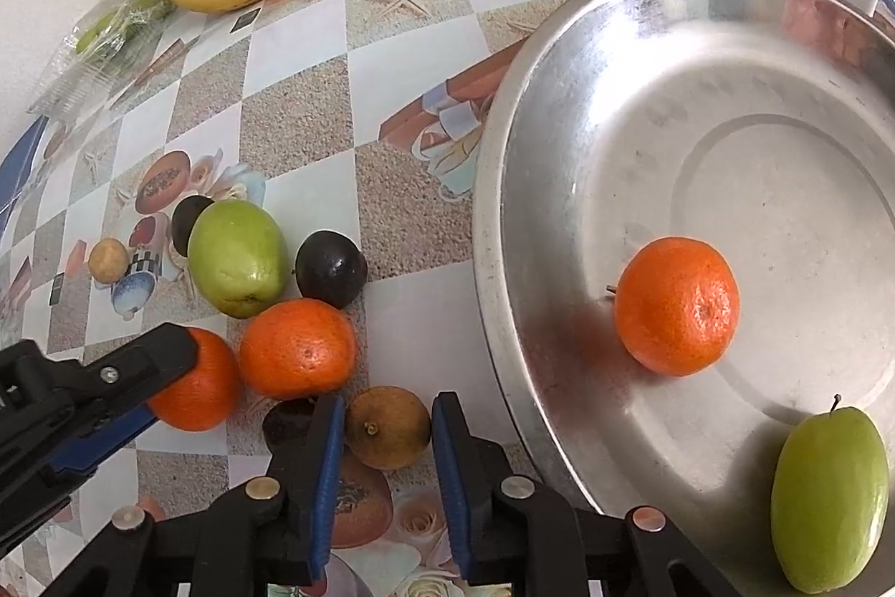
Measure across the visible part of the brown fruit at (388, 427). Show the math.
Actual span: about 2.5 cm
Endpoints: (388, 385), (388, 469)
Span in pixels = 469 - 385 = 84 px
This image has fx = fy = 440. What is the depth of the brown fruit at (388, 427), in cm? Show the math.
Depth = focal length * actual span / span in pixels = 440 * 2.5 / 84 = 13.1 cm
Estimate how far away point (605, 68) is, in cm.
13.0
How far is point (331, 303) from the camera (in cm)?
15.0
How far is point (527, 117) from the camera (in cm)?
12.2
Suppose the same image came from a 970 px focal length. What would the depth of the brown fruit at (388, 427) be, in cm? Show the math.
Depth = focal length * actual span / span in pixels = 970 * 2.5 / 84 = 28.9 cm
